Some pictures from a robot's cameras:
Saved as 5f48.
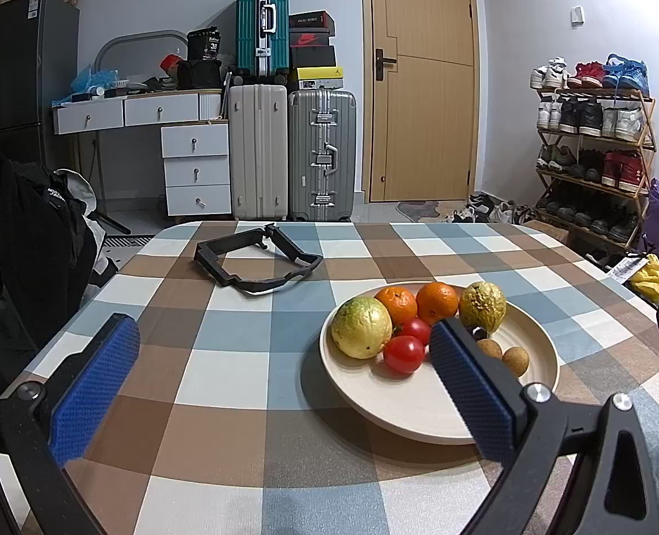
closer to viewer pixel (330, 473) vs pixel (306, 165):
pixel (330, 473)
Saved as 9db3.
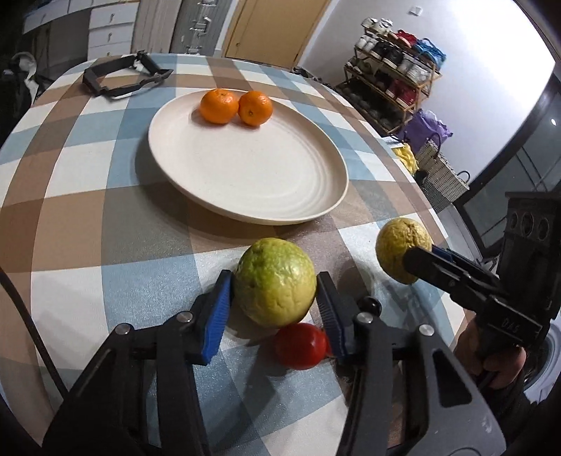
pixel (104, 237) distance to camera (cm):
11
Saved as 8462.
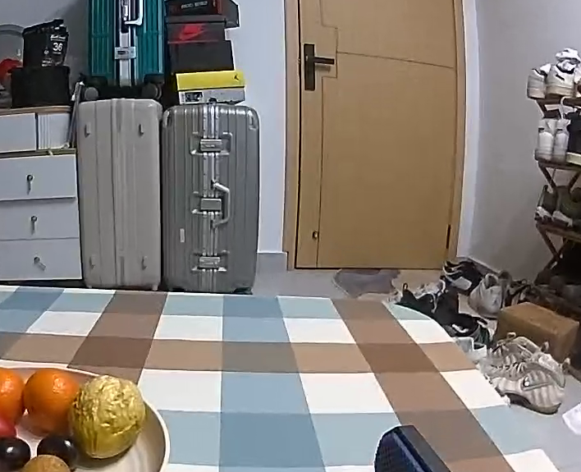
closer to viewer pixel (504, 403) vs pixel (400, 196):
pixel (504, 403)
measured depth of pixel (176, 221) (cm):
175
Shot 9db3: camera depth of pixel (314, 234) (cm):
18
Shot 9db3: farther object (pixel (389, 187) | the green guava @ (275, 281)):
pixel (389, 187)
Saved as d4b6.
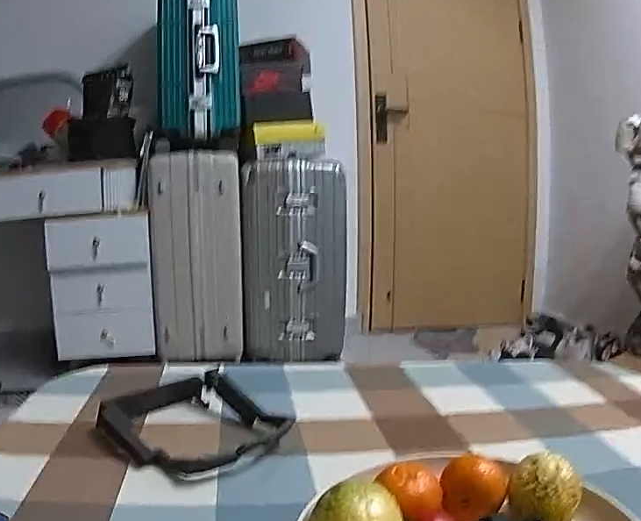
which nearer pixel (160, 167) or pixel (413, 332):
pixel (160, 167)
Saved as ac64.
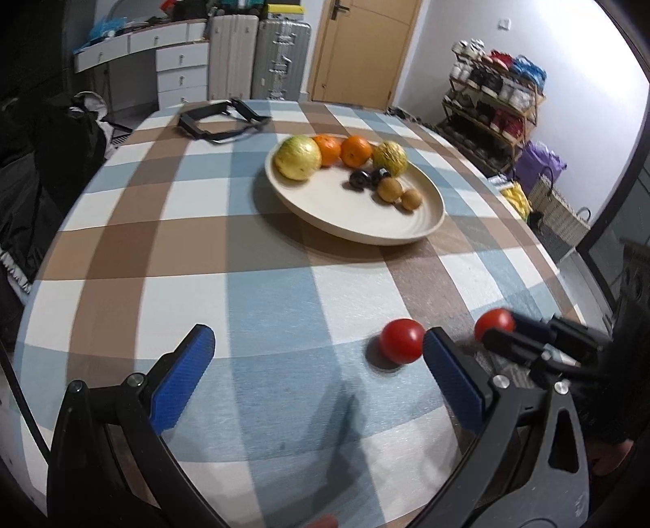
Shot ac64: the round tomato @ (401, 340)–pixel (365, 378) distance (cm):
3
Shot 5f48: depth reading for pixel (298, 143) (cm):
164
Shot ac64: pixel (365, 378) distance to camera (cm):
14
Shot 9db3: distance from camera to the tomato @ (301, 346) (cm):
10
